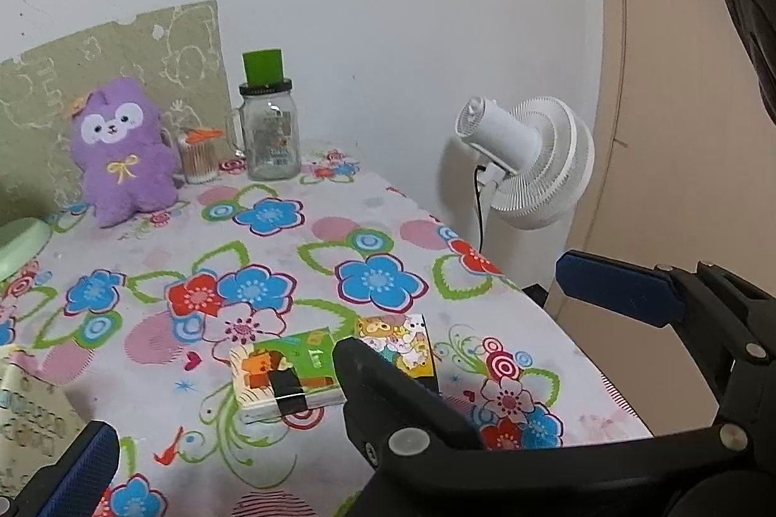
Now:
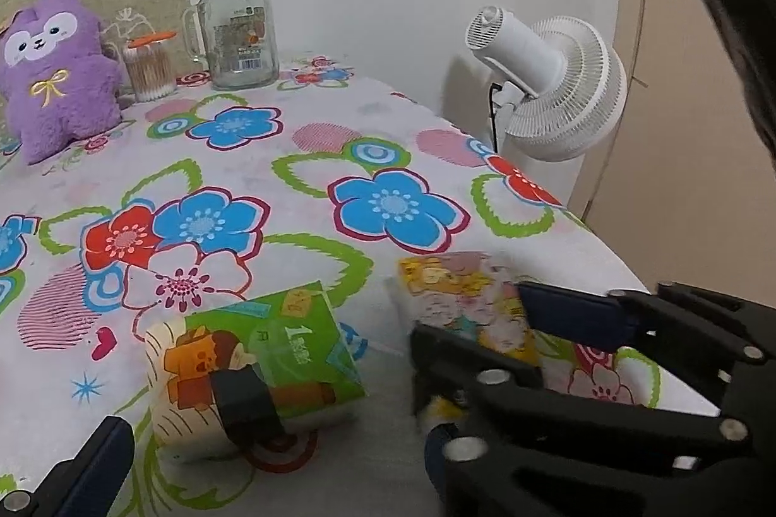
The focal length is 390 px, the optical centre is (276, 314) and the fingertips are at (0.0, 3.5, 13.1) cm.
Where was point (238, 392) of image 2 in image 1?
[283, 381]
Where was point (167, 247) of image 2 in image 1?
[229, 304]
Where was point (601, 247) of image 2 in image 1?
[527, 302]
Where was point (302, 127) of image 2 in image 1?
[319, 220]
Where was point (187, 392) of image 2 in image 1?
[255, 380]
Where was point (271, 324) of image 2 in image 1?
[300, 348]
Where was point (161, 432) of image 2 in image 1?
[242, 400]
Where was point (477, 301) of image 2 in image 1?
[399, 341]
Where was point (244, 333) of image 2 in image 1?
[286, 352]
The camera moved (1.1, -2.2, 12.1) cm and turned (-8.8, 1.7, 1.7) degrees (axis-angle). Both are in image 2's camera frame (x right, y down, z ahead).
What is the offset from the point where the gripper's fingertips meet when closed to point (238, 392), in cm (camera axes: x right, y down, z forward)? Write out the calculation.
In image 1: (283, 381)
Lens distortion: small
With the camera's turn undone = (283, 381) rotated by (8.8, -1.7, -1.7) degrees = (272, 320)
Disparity in y = 320 - 392 = -72 px
Pixels from centre = 320 - 314 = 6 px
Depth = (focal length * move down - pixels from centre * move ahead) / disparity = (390 * (-2.2) - 6 * 12.1) / (-72) = (-858 - 72.6) / (-72) = -930.6 / (-72) = 12.9 cm
Right of the camera = (x - centre x) * depth / focal length = (238 - 276) * 12.9 / 390 = -1.3 cm
Down from the camera = (y - centre y) * depth / focal length = (392 - 314) * 12.9 / 390 = 2.6 cm
Offset = (right, down, depth) - fingertips = (-1.3, 2.6, 12.9) - (0.0, 3.5, 13.1) = (-1.3, -0.9, -0.2) cm
Between the fingers? yes
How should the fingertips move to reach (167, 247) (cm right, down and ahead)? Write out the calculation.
In image 1: (229, 304)
Lens distortion: too large to triangulate
Depth by eye: about 21.3 cm
Right of the camera: about -6.2 cm
Down from the camera: about -3.8 cm
Offset = (right, down, depth) - fingertips = (-6.2, -3.8, 21.3) - (0.0, 3.5, 13.1) = (-6.2, -7.3, 8.2) cm
Between the fingers? no
